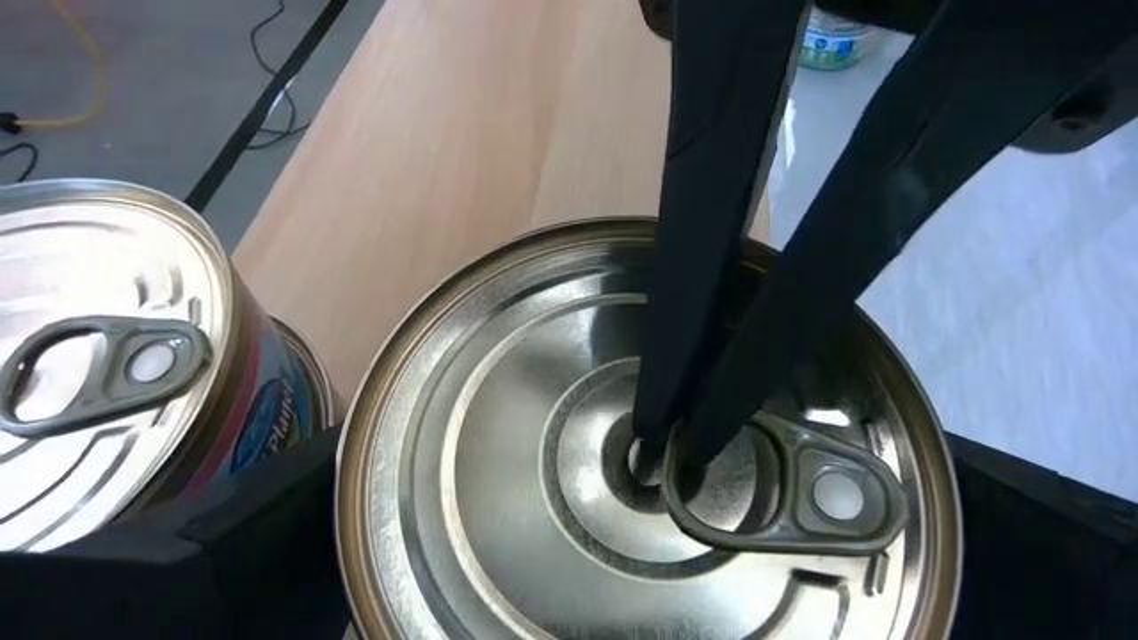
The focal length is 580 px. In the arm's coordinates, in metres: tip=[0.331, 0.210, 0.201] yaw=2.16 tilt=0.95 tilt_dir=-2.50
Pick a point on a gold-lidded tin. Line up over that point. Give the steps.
Gold-lidded tin: pixel (621, 464)
Where the gripper would land: (627, 427)
Offset right in the image ≈ -0.002 m
Offset up in the image ≈ -0.017 m
Image right, in the arm's axes = (cos(yaw), sin(yaw)) = (cos(2.16), sin(2.16)) = (-0.556, 0.831)
Image up, in the arm's axes = (-sin(yaw), cos(yaw)) = (-0.831, -0.556)
Move = offset right · image right + offset up · image up = -0.002 · (-0.556, 0.831) + (-0.017) · (-0.831, -0.556) = (0.015, 0.008) m
New position = tip + move = (0.331, 0.210) + (0.015, 0.008) = (0.346, 0.218) m
Distance to move = √(0.015² + 0.008²) = 0.017 m
Lined up to begin with (within 0.02 m)? 0.017 < 0.02, so yes
